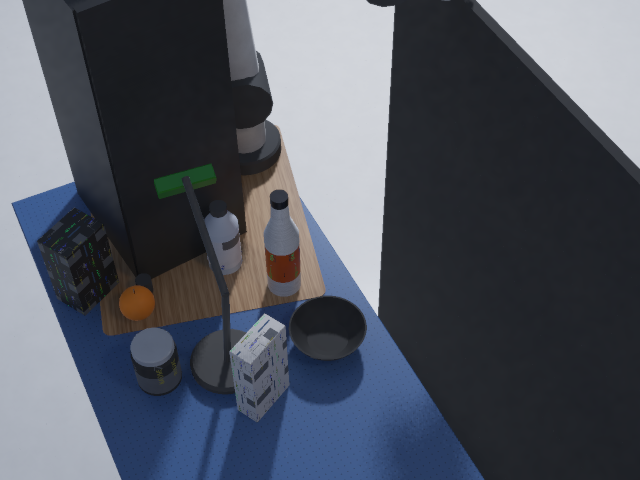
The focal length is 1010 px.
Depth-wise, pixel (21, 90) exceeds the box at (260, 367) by 203 centimeters.
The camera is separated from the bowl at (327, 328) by 174 centimeters.
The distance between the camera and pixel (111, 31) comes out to 141 centimeters.
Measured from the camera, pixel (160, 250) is 178 centimeters away.
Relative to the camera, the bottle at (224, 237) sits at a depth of 175 centimeters.
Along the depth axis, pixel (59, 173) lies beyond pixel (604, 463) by 138 centimeters.
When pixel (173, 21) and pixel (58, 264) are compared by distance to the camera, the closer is pixel (173, 21).
